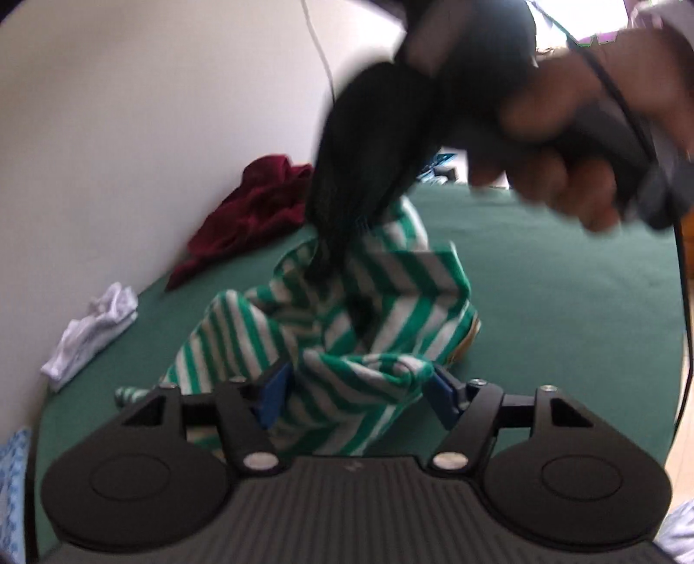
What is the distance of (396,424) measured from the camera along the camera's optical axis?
0.194 meters

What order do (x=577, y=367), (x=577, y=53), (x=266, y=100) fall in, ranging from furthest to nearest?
(x=266, y=100) > (x=577, y=367) > (x=577, y=53)

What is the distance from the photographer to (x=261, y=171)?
0.648m

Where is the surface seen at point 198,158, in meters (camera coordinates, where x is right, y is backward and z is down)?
(-0.356, -0.626, -0.287)

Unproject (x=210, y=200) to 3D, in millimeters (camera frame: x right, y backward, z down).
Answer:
(-334, -673, -196)

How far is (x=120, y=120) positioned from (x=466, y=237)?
0.699 meters

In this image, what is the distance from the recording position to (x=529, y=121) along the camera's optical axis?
8.7 cm

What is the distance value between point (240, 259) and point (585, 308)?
49.8 centimetres

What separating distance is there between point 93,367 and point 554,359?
631 mm

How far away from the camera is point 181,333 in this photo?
39.7 centimetres

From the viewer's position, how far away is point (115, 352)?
0.421 metres

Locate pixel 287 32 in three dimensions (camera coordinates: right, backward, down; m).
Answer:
(-0.185, -0.661, -0.687)

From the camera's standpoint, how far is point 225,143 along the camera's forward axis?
2.163 ft

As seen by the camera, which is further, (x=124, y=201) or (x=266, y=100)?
(x=266, y=100)

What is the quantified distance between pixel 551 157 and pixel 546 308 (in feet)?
0.541

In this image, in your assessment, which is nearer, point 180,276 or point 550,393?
point 550,393

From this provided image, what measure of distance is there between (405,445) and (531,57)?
0.205 m

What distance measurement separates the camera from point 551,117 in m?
0.084

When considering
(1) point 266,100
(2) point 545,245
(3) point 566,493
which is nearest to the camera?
(3) point 566,493

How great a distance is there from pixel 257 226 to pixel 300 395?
1.495ft

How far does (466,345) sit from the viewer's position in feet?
0.658

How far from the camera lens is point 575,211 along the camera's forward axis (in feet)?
0.332

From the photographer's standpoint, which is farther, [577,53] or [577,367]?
[577,367]
